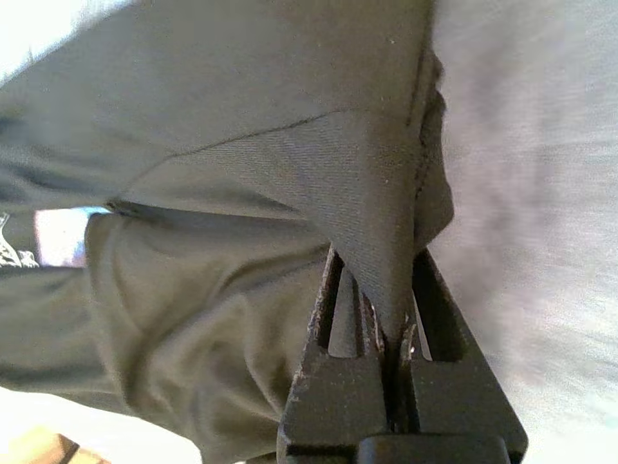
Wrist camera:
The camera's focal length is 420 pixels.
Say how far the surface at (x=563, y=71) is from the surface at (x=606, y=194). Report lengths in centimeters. Approximately 3.8 centimeters
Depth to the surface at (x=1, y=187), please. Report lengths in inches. Approximately 9.6 inches
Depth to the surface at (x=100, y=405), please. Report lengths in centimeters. Approximately 25.2 centimeters
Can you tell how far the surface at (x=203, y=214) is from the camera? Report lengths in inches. Approximately 7.5 inches
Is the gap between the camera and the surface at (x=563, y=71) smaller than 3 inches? No
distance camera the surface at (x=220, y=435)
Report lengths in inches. Approximately 7.9 inches
